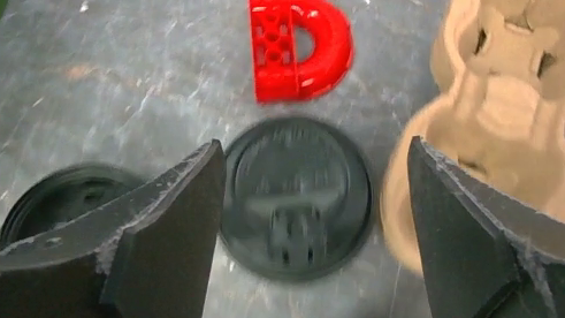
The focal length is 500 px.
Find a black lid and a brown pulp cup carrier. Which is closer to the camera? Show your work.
Black lid: at (297, 183), depth ≈ 25.9 cm
Brown pulp cup carrier: at (525, 51), depth ≈ 34.8 cm
Comparison: 25.9 < 34.8
Answer: black lid
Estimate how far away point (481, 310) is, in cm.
8.2
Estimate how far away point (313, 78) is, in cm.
37.2
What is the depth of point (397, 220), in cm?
27.7
